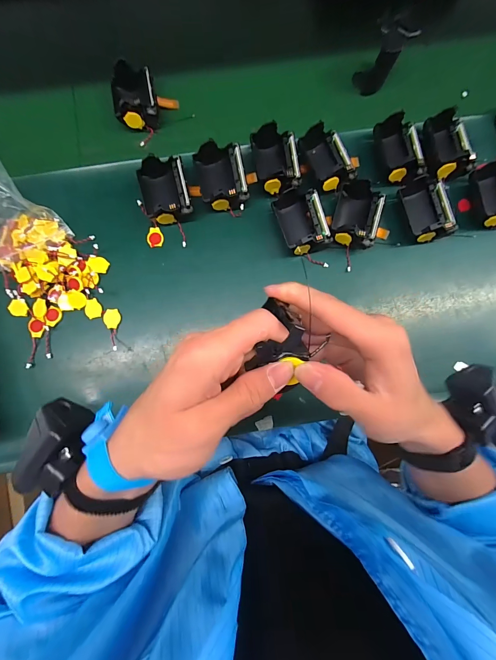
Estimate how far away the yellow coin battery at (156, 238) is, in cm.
37.5
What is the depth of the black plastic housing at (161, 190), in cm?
36.1
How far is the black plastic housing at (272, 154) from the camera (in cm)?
36.1
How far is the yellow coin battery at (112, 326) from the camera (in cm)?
36.2
